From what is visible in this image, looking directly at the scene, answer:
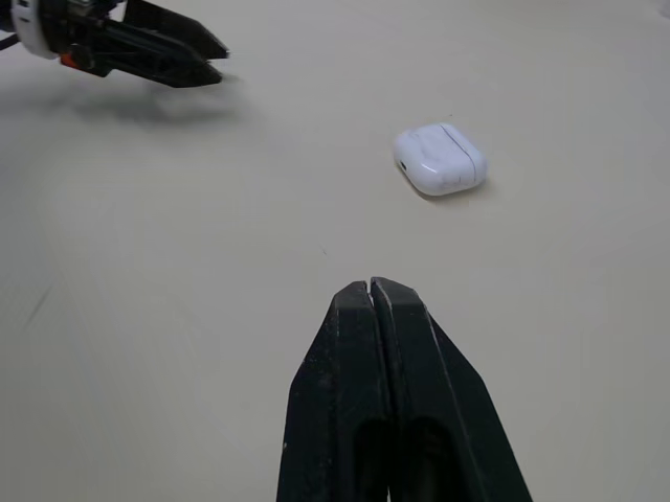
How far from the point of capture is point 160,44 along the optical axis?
0.854 feet

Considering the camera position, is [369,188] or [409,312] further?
[369,188]

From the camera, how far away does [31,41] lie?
25.4 centimetres

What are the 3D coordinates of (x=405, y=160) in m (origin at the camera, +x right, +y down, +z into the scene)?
(0.039, -0.053, 0.231)

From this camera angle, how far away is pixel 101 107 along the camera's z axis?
0.911 feet

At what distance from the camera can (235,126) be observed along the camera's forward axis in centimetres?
26.8

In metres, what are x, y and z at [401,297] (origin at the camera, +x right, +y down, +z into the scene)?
(0.012, 0.008, 0.079)

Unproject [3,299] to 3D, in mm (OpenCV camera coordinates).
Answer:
(-147, 20, 179)

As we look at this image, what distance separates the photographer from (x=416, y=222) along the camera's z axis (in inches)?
8.39

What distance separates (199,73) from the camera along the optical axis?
0.284 meters

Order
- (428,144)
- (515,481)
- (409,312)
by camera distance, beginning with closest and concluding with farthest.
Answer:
1. (515,481)
2. (409,312)
3. (428,144)

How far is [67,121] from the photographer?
0.264 meters

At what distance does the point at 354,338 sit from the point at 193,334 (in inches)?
4.58

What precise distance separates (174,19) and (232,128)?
10.5 centimetres

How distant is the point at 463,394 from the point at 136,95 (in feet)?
1.015

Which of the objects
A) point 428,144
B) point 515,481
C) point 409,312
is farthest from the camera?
point 428,144

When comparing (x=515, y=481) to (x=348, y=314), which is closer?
(x=515, y=481)

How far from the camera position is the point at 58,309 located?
176 mm

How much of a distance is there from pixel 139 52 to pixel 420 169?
197 mm

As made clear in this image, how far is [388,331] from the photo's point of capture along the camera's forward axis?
0.233ft

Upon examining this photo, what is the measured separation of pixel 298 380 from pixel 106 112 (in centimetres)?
28.1

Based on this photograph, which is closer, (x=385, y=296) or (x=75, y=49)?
(x=385, y=296)
